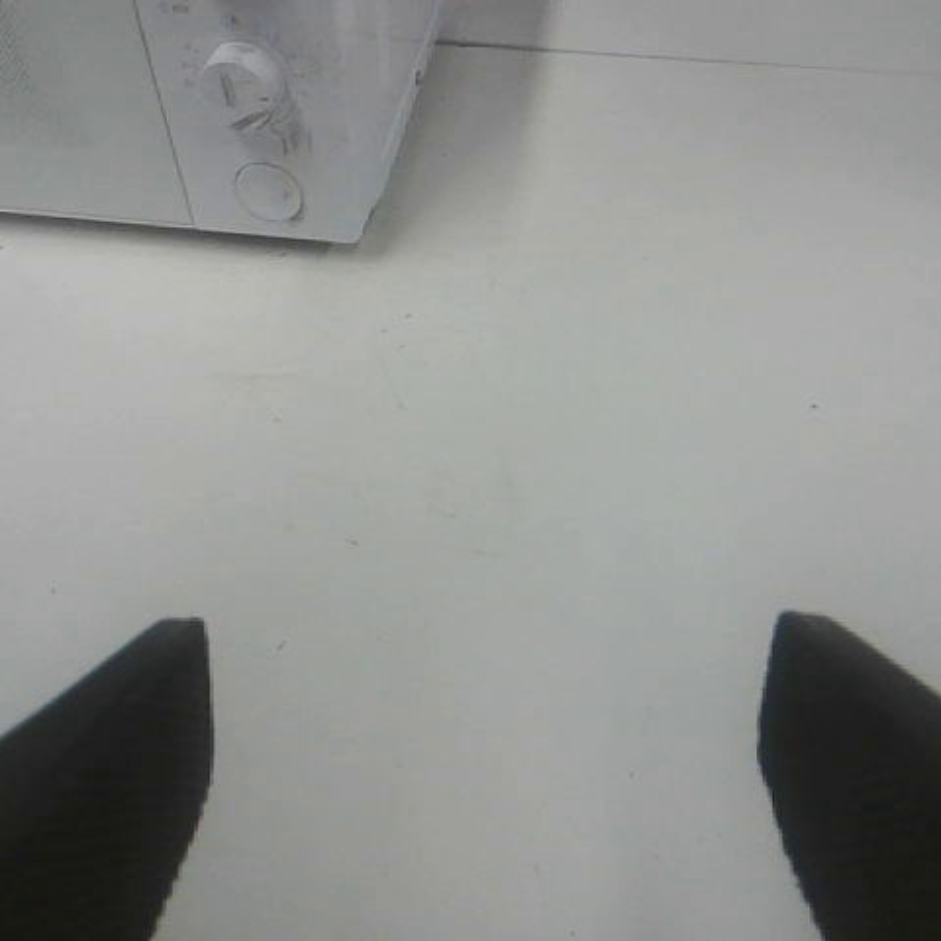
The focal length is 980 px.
(1) How far away from the viewer does the round dial at (244, 77) sit, in centimetres? Roughly is fine.
Solution: Depth: 44 cm.
(2) how much to move the arm left or right and up or down so it lines up with the round button at (271, 195)
I need it in centimetres. Roughly is fine.
Solution: Shift it 10 cm to the left and 1 cm up.
(3) Tool tip moves 100 cm along its heading. Still short of the round button at (271, 195) afterwards?
Solution: No.
